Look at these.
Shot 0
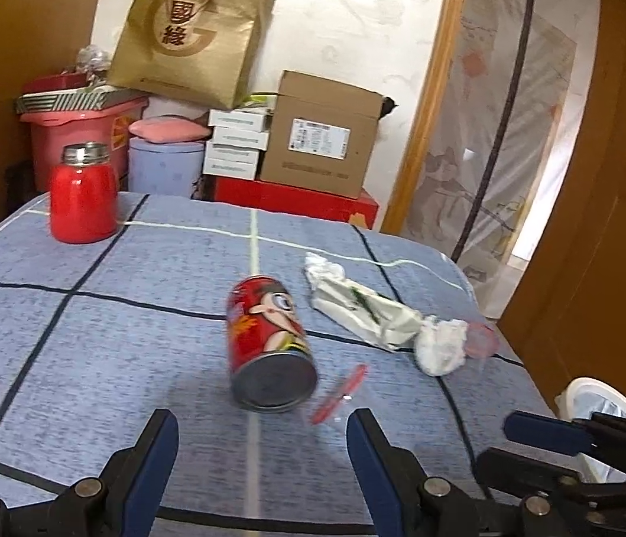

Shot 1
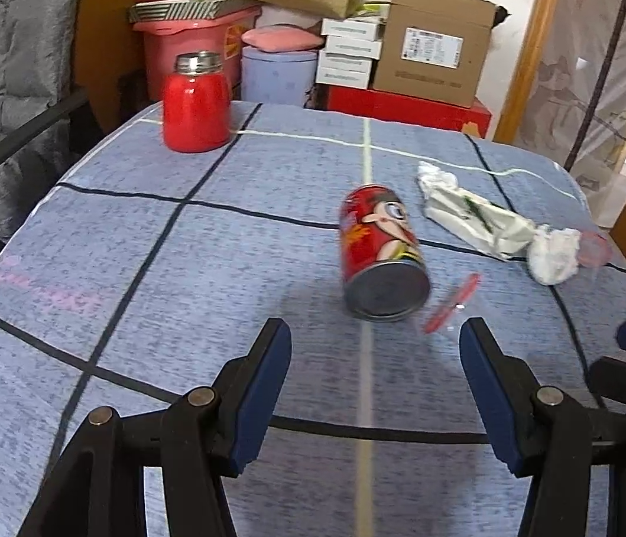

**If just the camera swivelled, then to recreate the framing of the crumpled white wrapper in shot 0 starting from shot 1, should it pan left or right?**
Right.

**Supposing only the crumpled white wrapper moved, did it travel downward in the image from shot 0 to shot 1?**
No.

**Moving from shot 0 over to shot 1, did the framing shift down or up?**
Down.

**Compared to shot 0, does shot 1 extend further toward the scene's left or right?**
Left.

